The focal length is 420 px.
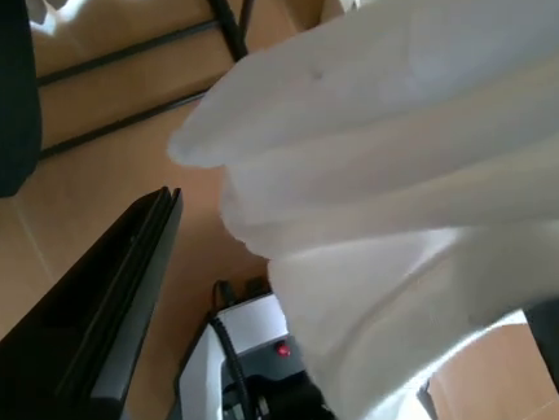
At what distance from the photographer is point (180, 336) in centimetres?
111.3

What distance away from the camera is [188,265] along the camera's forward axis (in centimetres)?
112.7

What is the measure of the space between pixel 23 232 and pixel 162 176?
0.355 meters

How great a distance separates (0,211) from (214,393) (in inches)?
26.89

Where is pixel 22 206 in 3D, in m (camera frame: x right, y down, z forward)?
(-0.627, -0.008, 1.072)

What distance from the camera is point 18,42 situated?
17.14 inches

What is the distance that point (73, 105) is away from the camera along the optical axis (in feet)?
3.609

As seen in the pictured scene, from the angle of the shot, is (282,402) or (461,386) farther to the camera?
(461,386)

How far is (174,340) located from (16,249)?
44.2 cm

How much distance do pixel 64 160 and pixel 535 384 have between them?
150.6 centimetres

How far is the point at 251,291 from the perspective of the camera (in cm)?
113.8

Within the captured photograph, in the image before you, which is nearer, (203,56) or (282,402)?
(282,402)

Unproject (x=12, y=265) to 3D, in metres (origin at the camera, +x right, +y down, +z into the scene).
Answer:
(-0.645, 0.134, 1.059)

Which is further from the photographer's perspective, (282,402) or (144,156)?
(144,156)

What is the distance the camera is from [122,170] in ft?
3.653

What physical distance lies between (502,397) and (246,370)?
864mm

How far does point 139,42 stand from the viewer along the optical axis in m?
1.132

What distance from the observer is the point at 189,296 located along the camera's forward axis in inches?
44.22

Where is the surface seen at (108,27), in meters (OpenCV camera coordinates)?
(-0.439, -0.468, 1.122)

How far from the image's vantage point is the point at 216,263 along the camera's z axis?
113.9 centimetres

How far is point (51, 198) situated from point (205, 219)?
37.8cm
